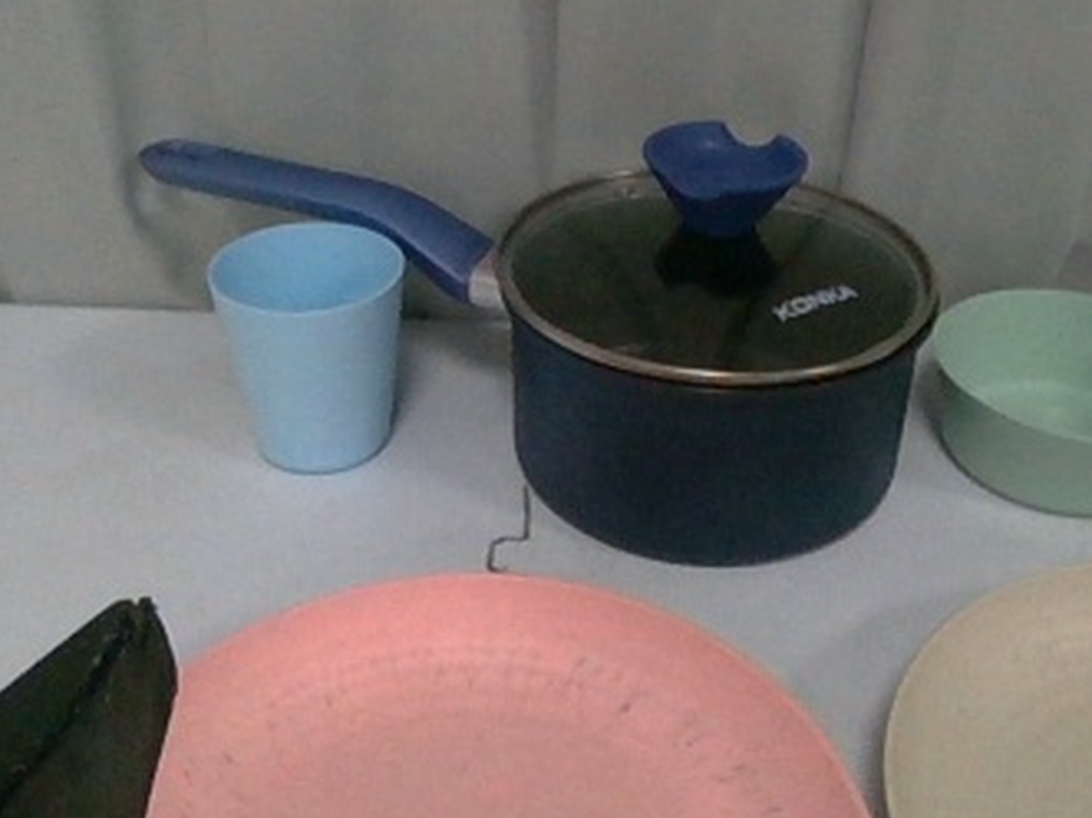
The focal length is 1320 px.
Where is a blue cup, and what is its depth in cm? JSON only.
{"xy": [308, 285], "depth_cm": 55.1}
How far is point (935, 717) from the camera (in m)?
0.41
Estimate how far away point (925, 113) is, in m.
0.56
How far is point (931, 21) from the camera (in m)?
0.53
